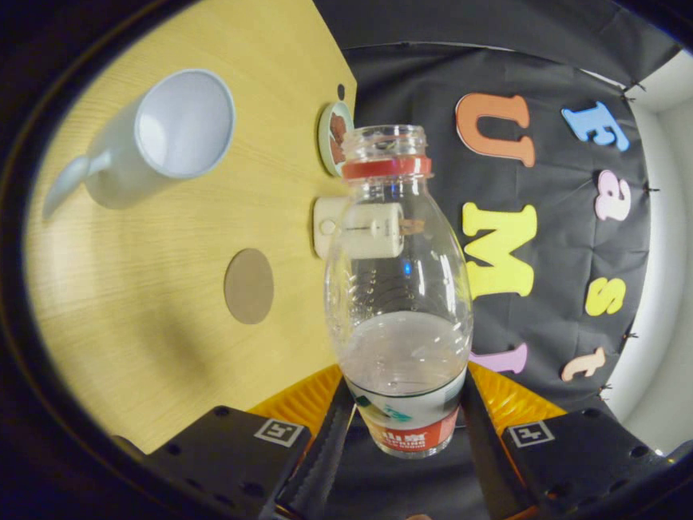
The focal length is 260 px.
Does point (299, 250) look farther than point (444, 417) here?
Yes

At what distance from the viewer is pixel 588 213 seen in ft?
2.339

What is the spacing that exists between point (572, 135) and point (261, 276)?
4.124ft

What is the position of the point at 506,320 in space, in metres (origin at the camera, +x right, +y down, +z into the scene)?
(0.576, 0.261, 0.808)

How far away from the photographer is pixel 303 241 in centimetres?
49.4

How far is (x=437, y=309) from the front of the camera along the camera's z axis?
87 mm

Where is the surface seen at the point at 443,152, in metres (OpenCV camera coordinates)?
(0.303, -0.418, 0.762)

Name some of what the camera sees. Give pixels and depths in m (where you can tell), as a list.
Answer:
- white cup (164, 138)
- clear plastic bottle (399, 286)
- round brown coaster (249, 286): 0.333 m
- wooden table (152, 318)

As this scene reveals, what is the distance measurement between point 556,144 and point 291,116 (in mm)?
986

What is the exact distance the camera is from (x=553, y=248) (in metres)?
0.757

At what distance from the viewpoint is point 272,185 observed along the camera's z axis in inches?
15.32

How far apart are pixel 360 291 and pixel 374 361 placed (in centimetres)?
3.2

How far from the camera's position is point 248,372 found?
0.299 meters

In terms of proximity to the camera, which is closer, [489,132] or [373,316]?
[373,316]

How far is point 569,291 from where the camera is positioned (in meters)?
0.766

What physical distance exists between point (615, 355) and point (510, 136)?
1.447m

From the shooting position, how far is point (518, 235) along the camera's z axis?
2.523 ft

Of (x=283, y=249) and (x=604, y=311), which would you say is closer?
(x=283, y=249)
